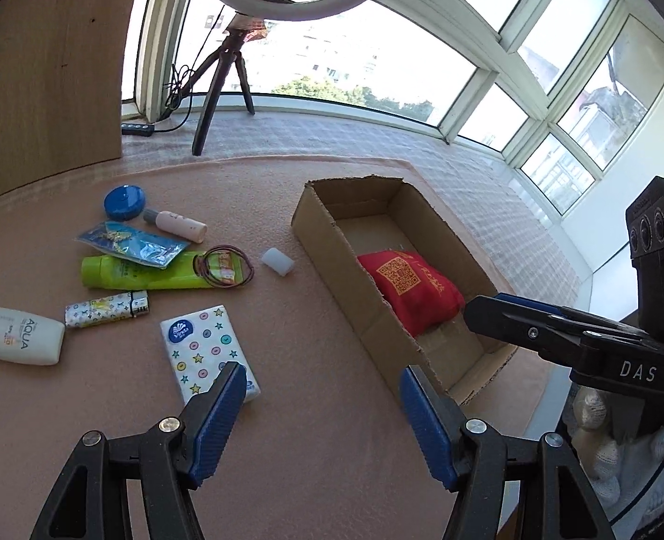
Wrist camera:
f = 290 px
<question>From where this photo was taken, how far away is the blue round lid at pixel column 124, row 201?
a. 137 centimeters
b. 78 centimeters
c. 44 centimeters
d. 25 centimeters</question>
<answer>d. 25 centimeters</answer>
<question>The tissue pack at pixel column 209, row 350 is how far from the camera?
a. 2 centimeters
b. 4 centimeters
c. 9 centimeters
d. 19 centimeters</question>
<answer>d. 19 centimeters</answer>
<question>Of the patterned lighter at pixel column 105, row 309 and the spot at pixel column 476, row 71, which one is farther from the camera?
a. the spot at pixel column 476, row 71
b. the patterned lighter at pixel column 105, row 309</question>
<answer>a. the spot at pixel column 476, row 71</answer>
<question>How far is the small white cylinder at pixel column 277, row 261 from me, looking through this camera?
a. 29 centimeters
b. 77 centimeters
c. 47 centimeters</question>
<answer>a. 29 centimeters</answer>
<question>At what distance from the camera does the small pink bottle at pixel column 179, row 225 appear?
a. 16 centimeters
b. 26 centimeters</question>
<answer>b. 26 centimeters</answer>
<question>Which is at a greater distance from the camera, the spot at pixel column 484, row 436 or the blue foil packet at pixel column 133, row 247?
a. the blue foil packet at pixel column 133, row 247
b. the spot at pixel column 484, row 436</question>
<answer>a. the blue foil packet at pixel column 133, row 247</answer>
